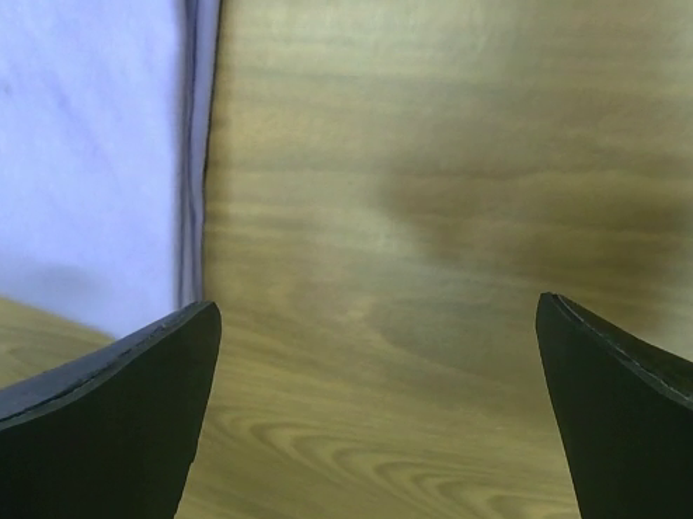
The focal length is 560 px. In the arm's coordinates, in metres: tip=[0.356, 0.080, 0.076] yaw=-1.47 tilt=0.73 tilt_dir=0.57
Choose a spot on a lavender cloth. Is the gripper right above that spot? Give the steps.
Lavender cloth: at (82, 0)
Going straight down, the gripper lands at: (431, 262)
Error right in the picture ≈ -0.122 m
Error up in the picture ≈ 0.091 m
Picture right, in the arm's axes = (cos(yaw), sin(yaw)) = (cos(-1.47), sin(-1.47)) = (0.101, -0.995)
Picture up, in the arm's axes = (-sin(yaw), cos(yaw)) = (0.995, 0.101)
Move = error right * picture right + error up * picture up = -0.122 * (0.101, -0.995) + 0.091 * (0.995, 0.101) = (0.078, 0.131) m
Goal = tip + move = (0.356, 0.080) + (0.078, 0.131) = (0.434, 0.211) m
Length of the move = sqrt(0.078^2 + 0.131^2) = 0.152 m
Lined up (within 0.02 m)? 0.152 >= 0.02, so no
